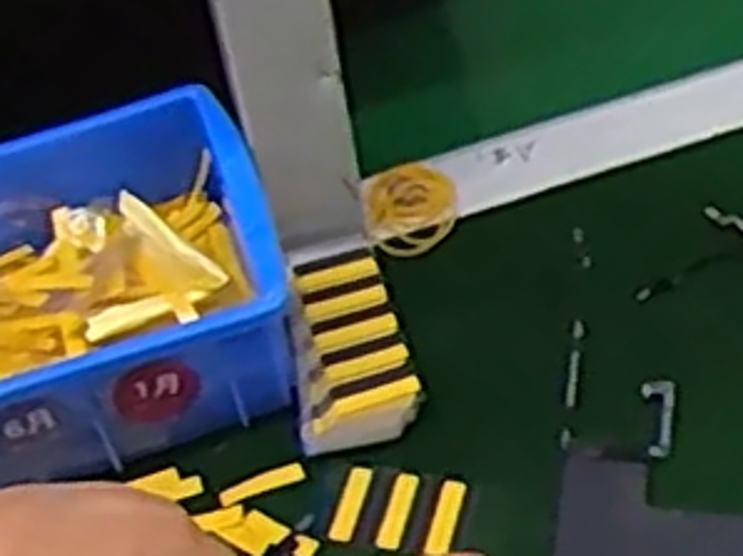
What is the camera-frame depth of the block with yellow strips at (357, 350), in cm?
53.4
